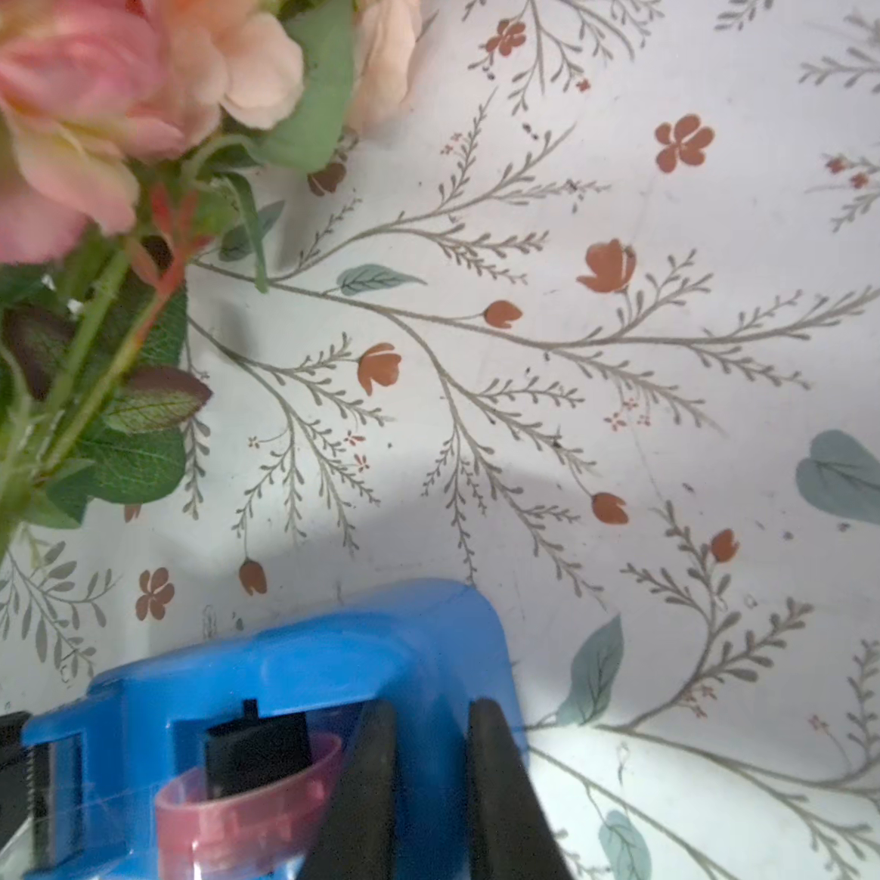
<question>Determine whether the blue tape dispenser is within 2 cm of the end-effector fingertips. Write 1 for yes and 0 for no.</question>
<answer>0</answer>
